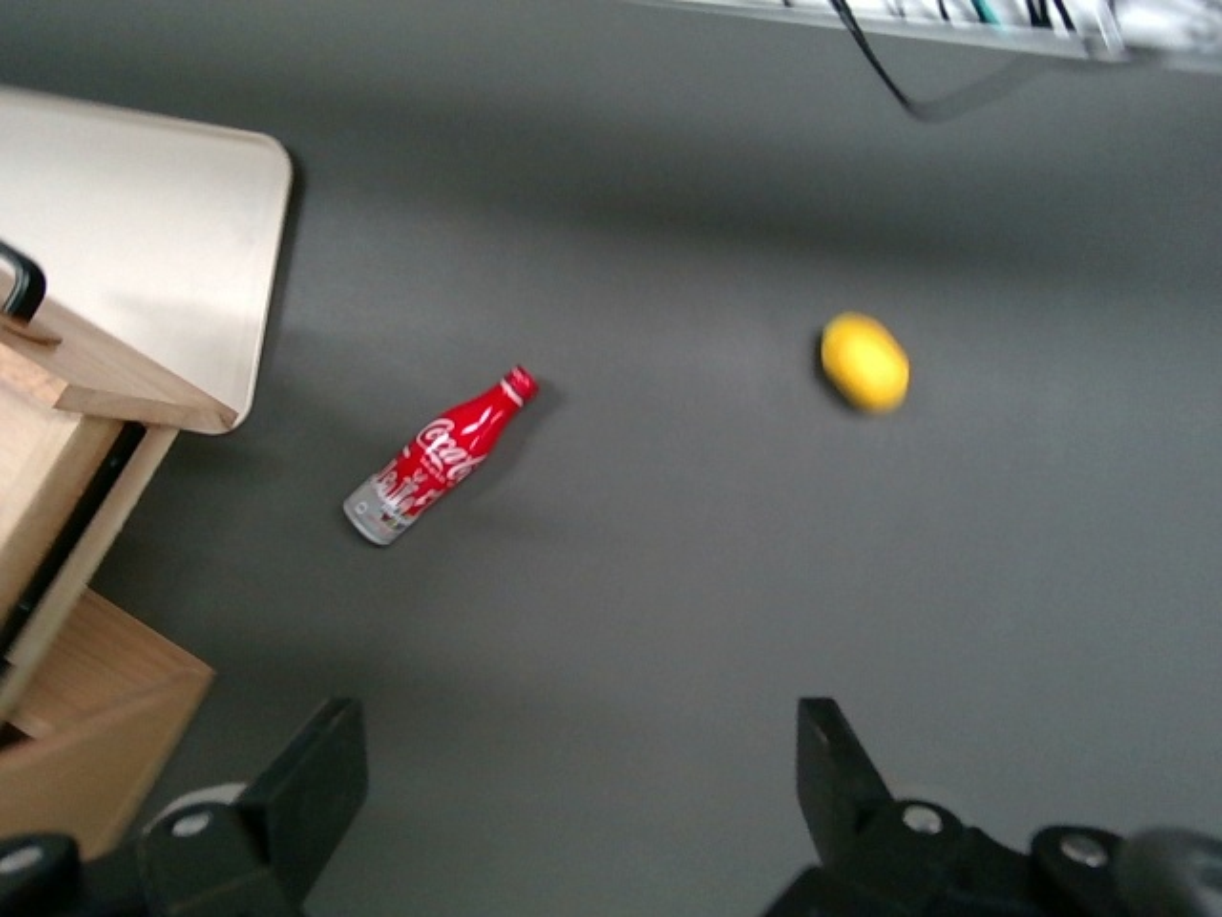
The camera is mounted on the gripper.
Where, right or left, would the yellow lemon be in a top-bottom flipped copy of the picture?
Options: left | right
right
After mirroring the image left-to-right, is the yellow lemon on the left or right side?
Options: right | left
left
